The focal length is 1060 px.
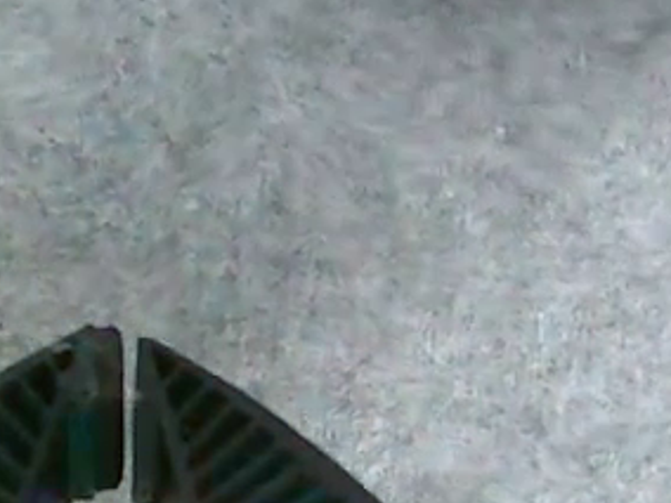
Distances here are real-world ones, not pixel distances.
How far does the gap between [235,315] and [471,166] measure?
0.060 meters

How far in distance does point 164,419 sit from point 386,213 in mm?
121

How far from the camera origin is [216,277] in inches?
8.97

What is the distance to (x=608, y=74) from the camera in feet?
0.767

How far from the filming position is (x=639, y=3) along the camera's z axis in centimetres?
23.0

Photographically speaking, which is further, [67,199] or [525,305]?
[525,305]

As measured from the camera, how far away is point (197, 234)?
22.4 cm

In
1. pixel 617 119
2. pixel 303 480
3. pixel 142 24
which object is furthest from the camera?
pixel 617 119

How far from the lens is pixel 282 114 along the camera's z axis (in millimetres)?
220

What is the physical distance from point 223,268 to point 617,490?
11.3 centimetres

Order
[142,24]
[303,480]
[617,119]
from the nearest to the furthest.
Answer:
[303,480]
[142,24]
[617,119]

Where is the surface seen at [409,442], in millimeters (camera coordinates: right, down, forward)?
(17, 44, 252)

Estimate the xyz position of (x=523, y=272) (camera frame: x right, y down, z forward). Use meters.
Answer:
(0.041, 0.004, 0.244)

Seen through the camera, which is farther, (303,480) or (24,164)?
(24,164)

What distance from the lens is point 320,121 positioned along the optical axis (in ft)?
0.728

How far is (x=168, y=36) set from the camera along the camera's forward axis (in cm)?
20.9

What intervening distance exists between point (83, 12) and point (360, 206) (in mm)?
71

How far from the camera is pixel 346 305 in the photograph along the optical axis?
0.777ft

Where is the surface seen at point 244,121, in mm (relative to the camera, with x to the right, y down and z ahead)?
(-19, -27, 218)

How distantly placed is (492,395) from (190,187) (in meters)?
0.086

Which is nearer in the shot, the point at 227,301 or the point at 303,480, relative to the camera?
the point at 303,480

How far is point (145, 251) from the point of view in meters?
0.222

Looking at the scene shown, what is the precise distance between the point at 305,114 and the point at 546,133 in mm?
53
